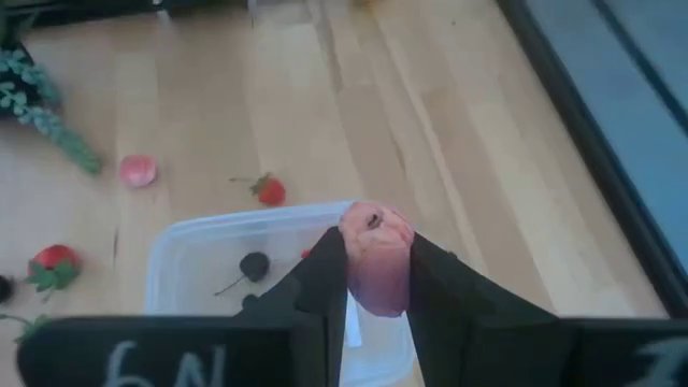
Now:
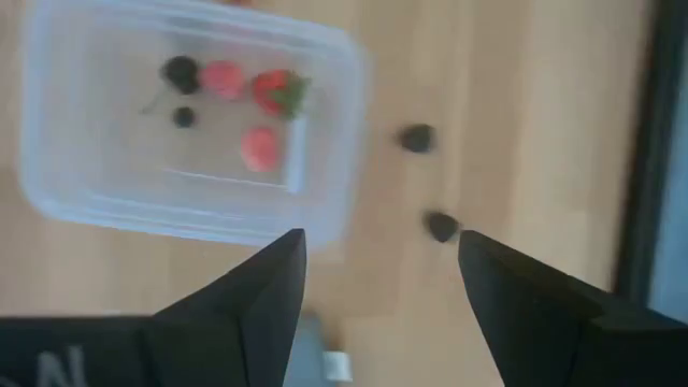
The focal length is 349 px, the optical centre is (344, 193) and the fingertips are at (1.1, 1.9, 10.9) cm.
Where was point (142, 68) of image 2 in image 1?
[220, 269]
